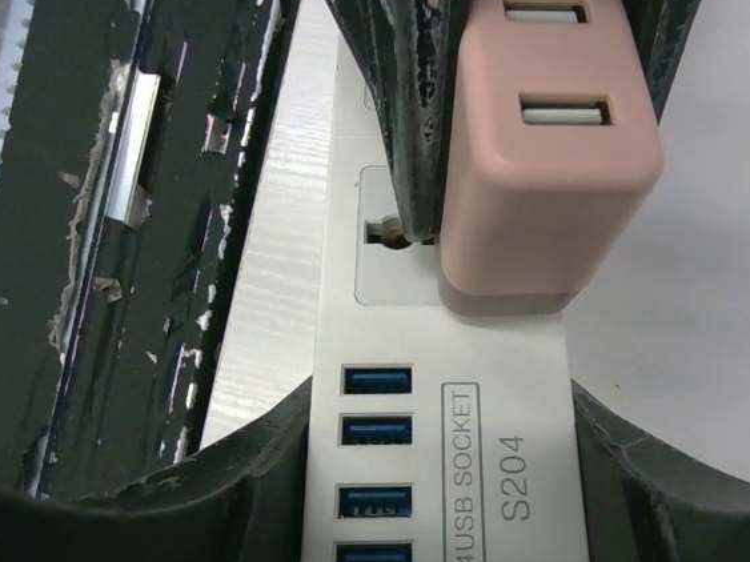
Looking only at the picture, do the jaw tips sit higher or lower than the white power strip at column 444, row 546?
Higher
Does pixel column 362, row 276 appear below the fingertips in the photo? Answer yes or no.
No
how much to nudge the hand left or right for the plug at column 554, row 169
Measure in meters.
right by 0.015
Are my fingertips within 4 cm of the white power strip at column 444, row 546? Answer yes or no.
No
